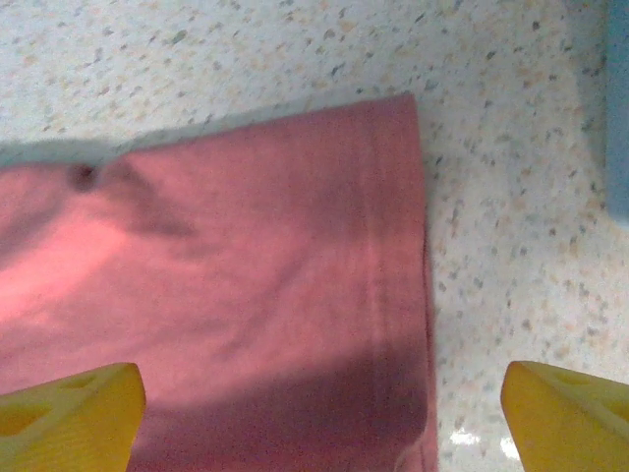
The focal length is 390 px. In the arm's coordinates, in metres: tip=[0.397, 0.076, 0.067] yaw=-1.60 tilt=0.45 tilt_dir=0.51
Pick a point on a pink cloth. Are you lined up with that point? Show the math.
Pink cloth: pixel (248, 263)
Going straight down, the gripper lands at: (354, 321)
Gap right in the picture ≈ -0.043 m
Gap up in the picture ≈ 0.021 m
Picture right, in the arm's axes = (cos(yaw), sin(yaw)) = (cos(-1.60), sin(-1.60)) = (-0.029, -1.000)
Picture up, in the arm's axes = (-sin(yaw), cos(yaw)) = (1.000, -0.029)
Move = gap right × picture right + gap up × picture up = -0.043 × (-0.029, -1.000) + 0.021 × (1.000, -0.029) = (0.022, 0.042) m
Target = tip + move = (0.397, 0.076) + (0.022, 0.042) = (0.419, 0.118) m
Length of the move = √(0.022² + 0.042²) = 0.047 m
Lined up (within 0.02 m)? 0.047 ≥ 0.02, so no
